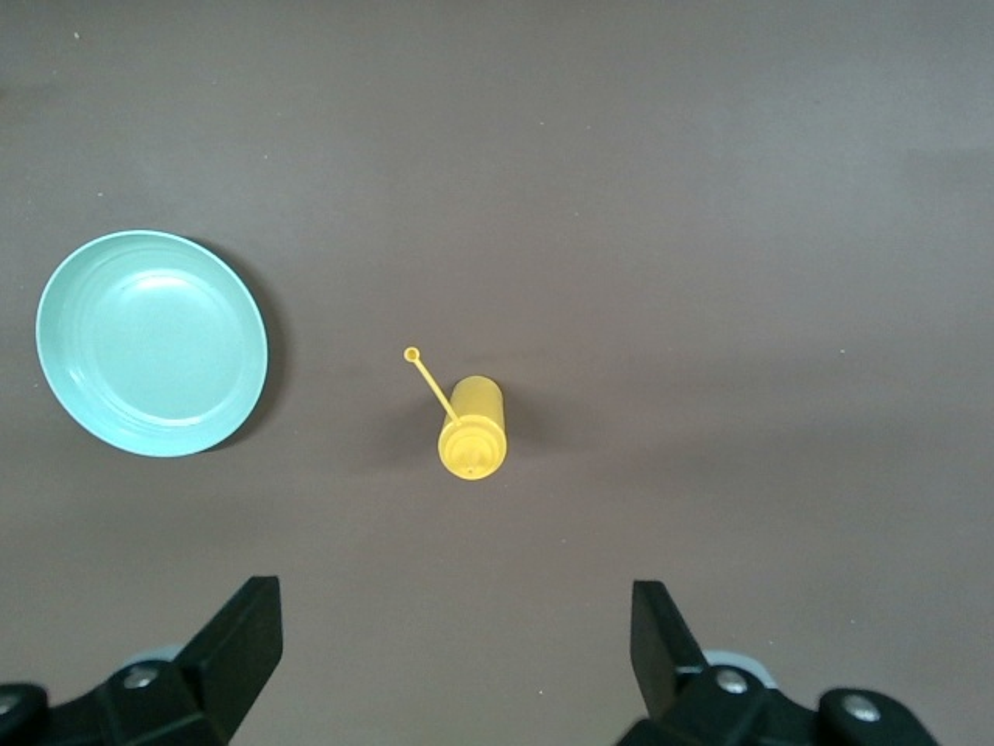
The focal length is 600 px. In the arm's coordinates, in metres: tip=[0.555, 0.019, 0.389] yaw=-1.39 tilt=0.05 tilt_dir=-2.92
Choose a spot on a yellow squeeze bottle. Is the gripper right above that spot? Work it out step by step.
Yellow squeeze bottle: pixel (471, 439)
Spot straight below the gripper: (484, 372)
Error right in the image: about -0.007 m
Error up in the image: about -0.023 m
Image right, in the arm's axes = (cos(yaw), sin(yaw)) = (cos(-1.39), sin(-1.39)) = (0.180, -0.984)
Image up, in the arm's axes = (-sin(yaw), cos(yaw)) = (0.984, 0.180)
Move = error right * image right + error up * image up = -0.007 * (0.180, -0.984) + (-0.023) * (0.984, 0.180) = (-0.024, 0.003) m
Goal = tip + move = (0.555, 0.019) + (-0.024, 0.003) = (0.531, 0.022) m
Length of the move = sqrt((-0.024)^2 + 0.003^2) = 0.024 m
Lined up (within 0.02 m)? 0.024 >= 0.02, so no
